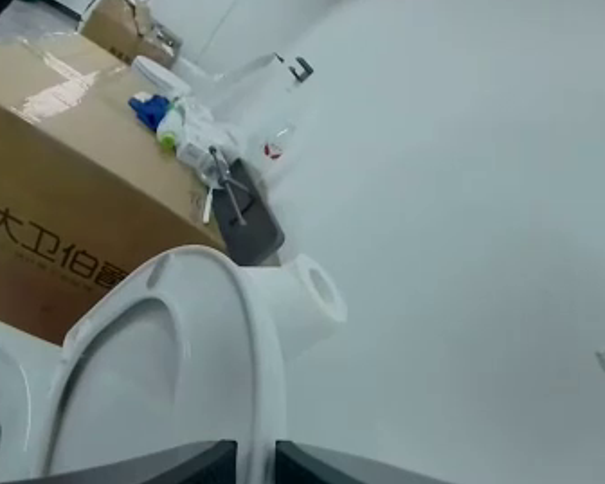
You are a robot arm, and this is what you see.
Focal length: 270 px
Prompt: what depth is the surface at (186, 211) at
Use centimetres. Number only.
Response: 48.6

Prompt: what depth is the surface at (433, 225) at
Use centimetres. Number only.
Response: 45.7

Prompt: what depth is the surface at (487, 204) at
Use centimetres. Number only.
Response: 41.4

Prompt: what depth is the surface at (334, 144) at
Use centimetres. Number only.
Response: 84.6

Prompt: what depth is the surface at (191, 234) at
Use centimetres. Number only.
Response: 48.4

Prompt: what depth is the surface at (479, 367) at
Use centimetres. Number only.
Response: 28.6

